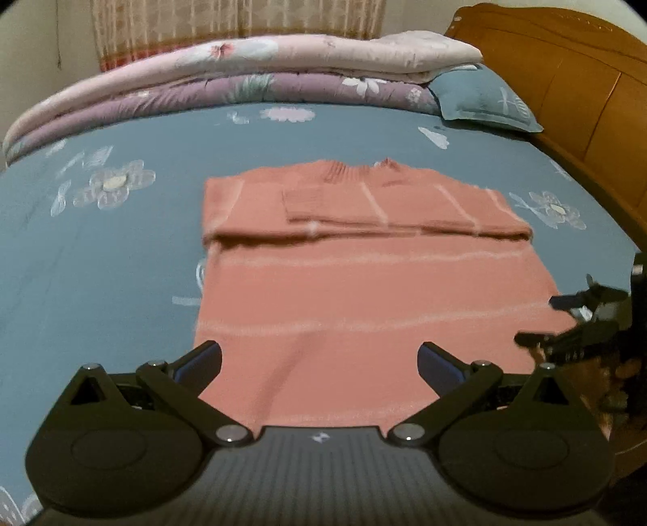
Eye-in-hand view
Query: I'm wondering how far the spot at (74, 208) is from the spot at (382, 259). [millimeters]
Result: 509 mm
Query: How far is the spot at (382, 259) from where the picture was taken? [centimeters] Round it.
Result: 33 cm
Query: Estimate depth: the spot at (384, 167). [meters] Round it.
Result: 0.49 m
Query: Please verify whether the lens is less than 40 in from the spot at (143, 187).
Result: Yes
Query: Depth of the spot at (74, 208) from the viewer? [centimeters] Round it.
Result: 38 cm
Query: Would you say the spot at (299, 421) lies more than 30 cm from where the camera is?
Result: No
